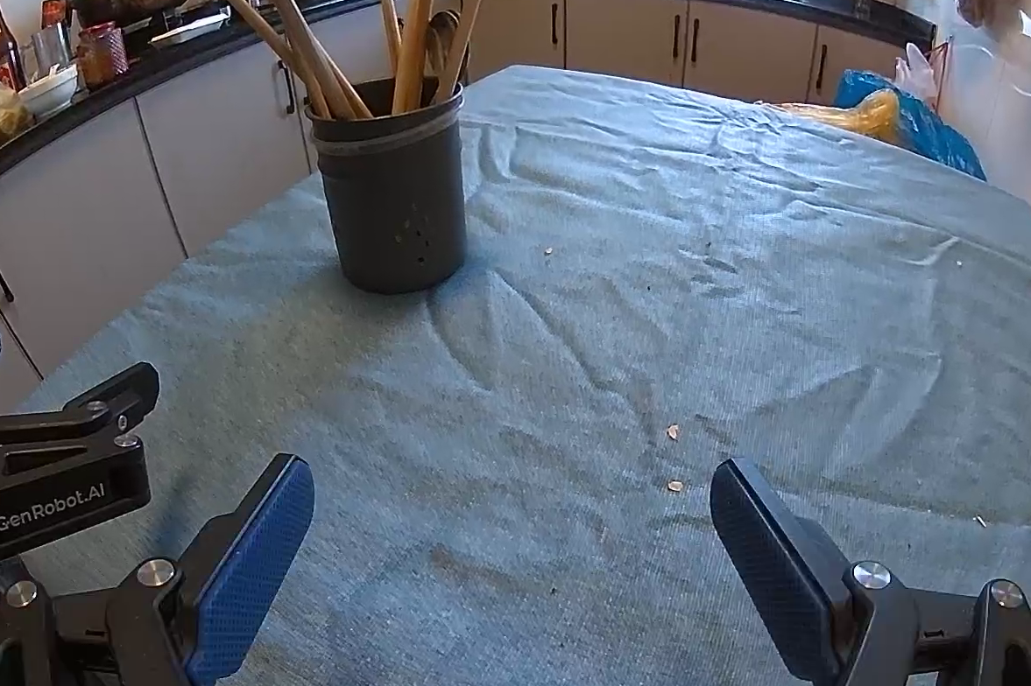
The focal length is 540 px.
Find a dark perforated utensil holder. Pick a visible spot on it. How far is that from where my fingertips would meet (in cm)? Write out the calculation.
Where the fingertips would meet: at (515, 459), depth ≈ 12.9 cm
Dark perforated utensil holder: at (391, 174), depth ≈ 24.5 cm
Ahead = object depth - fingertip depth = 24.5 - 12.9 = 11.6 cm
Right of the fingertips ≈ -5.7 cm
Down from the fingertips ≈ -10.1 cm
Distance = √(ahead² + right² + down²) = √(11.6² + (-5.7)² + (-10.1)²) = 16.4 cm
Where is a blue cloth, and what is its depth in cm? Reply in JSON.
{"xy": [509, 637], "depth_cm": 14.9}
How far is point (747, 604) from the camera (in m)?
0.153
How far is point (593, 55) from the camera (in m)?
1.483
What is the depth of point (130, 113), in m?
0.718
